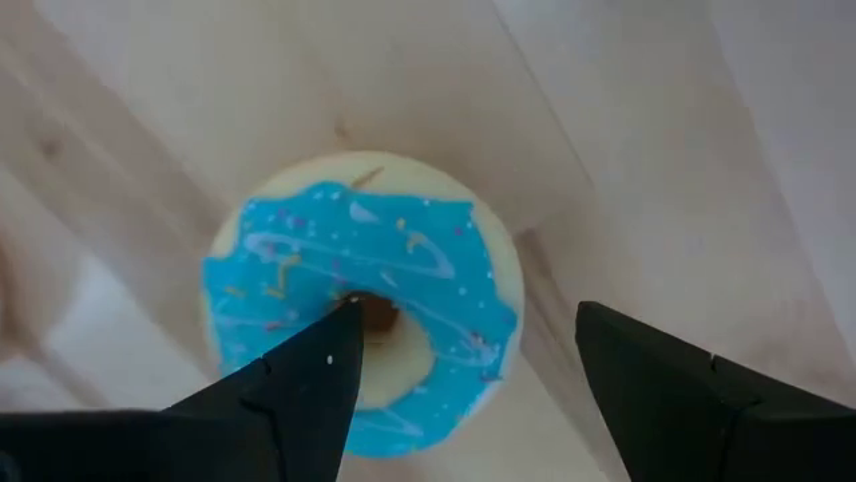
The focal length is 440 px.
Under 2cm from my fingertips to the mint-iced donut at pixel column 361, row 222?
No
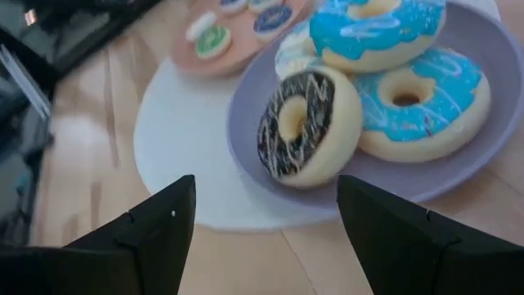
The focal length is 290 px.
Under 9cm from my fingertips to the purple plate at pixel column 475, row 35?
No
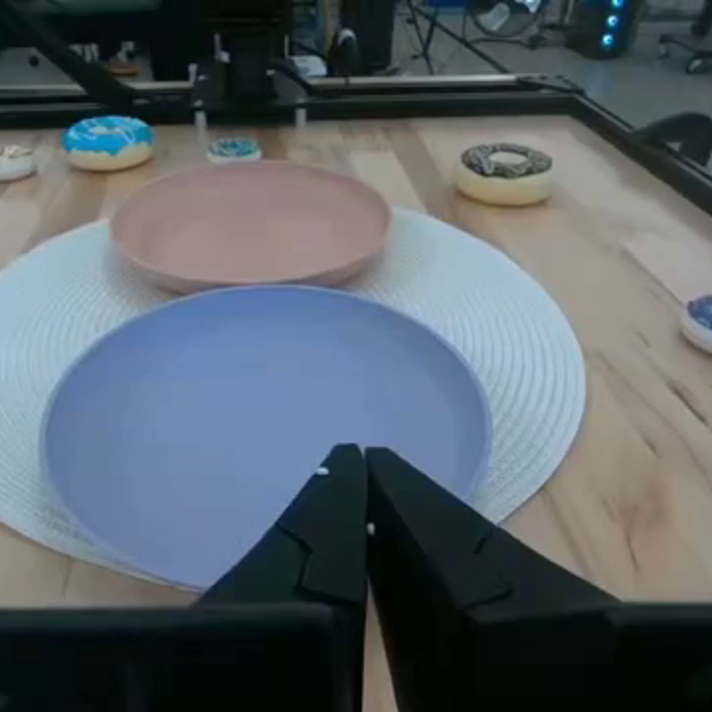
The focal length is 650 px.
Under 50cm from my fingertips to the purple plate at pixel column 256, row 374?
Yes
